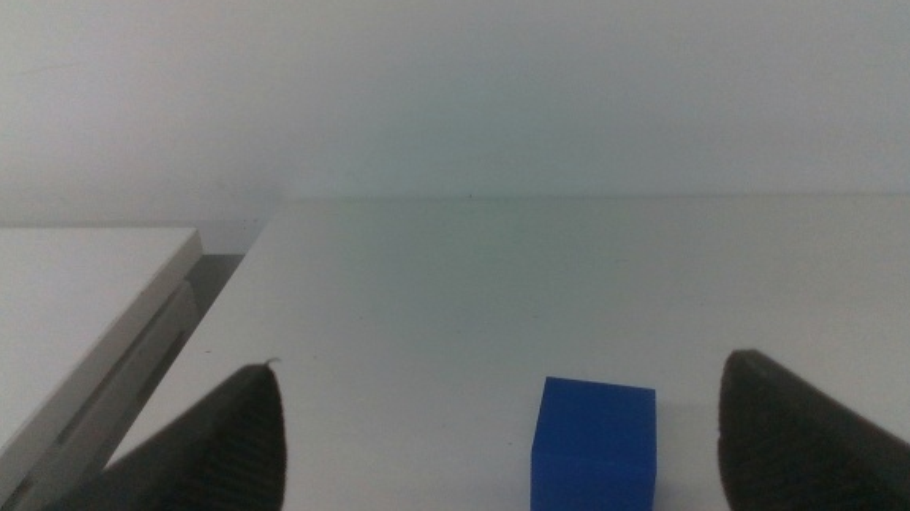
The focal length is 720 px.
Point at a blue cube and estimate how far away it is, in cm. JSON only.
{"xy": [595, 434], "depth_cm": 29.8}
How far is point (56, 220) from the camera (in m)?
0.669
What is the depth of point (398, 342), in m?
0.450
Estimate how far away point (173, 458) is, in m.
0.087
